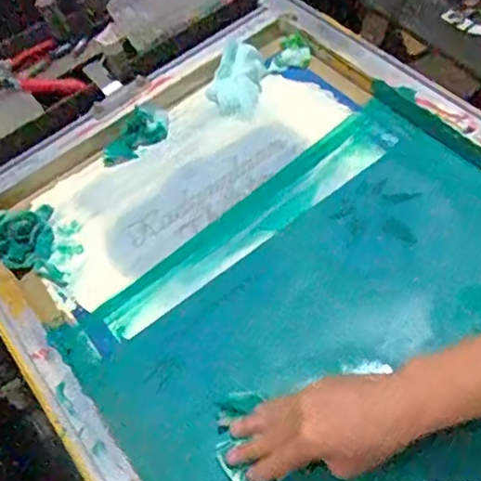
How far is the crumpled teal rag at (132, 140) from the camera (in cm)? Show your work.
Endpoints: (103, 156), (167, 114)
Real size ≈ 9.3 cm
Size in pixels = √((167 − 103)² + (156 − 114)²) = 77 px
Focal length ≈ 590 px
Distance from the camera = focal length × real size ÷ size in pixels = 590 × 9.3 ÷ 77 = 71.3 cm
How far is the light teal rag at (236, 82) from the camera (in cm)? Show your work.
Endpoints: (251, 45), (223, 114)
Real size ≈ 9.2 cm
Size in pixels = √((251 − 223)² + (114 − 45)²) = 74 px
Distance from the camera = focal length × real size ÷ size in pixels = 590 × 9.2 ÷ 74 = 73.4 cm
